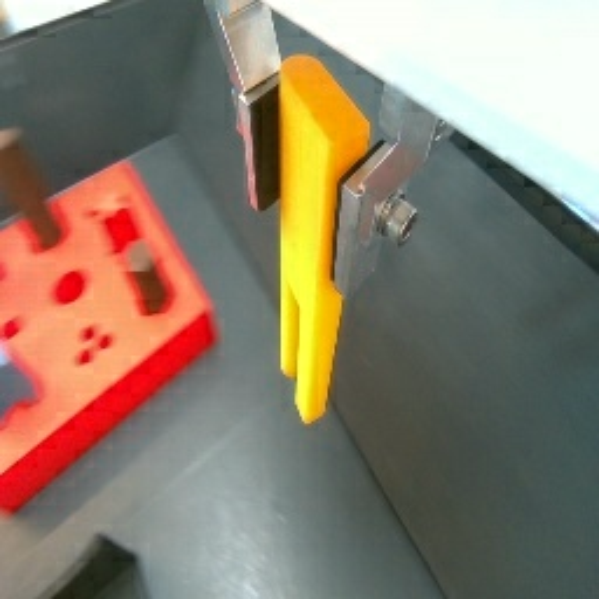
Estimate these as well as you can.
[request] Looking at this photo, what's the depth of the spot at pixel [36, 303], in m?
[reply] Looks like 0.381 m.
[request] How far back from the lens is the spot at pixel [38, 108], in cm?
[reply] It's 48.2 cm away.
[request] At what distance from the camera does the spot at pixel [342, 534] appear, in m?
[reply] Looks like 0.323 m.
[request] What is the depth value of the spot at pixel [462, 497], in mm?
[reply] Maybe 288 mm.
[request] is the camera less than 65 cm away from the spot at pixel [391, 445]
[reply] yes
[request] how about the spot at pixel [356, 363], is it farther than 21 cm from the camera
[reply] yes
